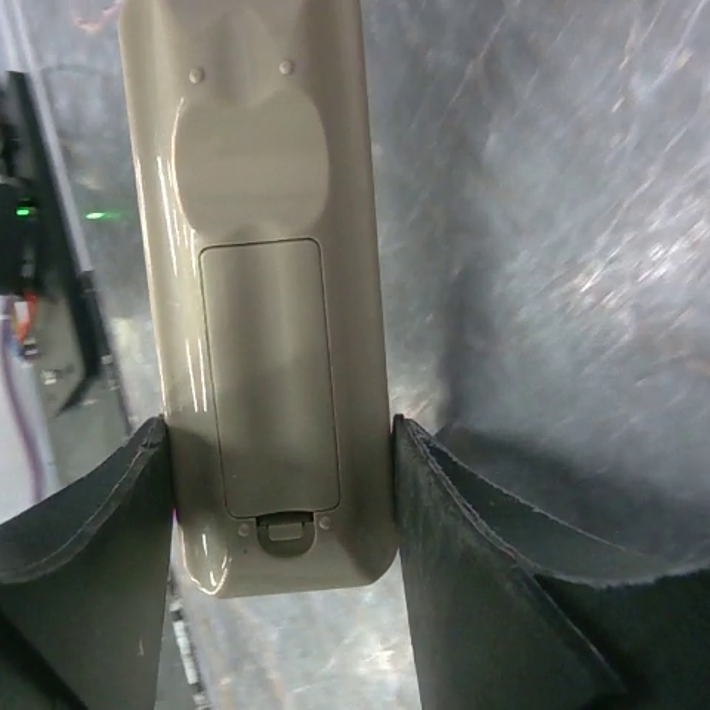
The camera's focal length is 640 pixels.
Length of the battery cover (longest side)? Reply in plain English.
Probably 2 inches.
How broad is the battery cover? Reply in plain English.
1 inch or so.
Camera distance of the battery cover? Reply in plain English.
Maybe 5 inches.
